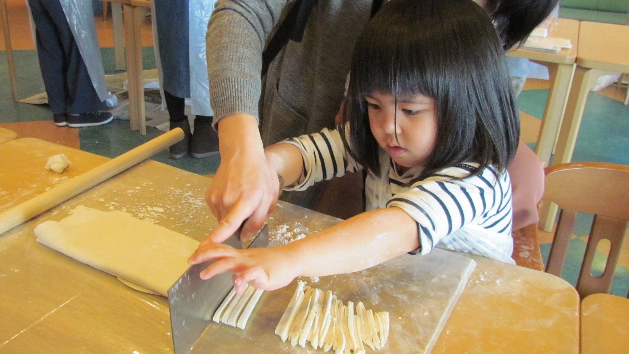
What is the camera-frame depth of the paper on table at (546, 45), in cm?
192.0
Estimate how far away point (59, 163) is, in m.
1.020
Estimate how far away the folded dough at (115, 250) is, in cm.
79.2
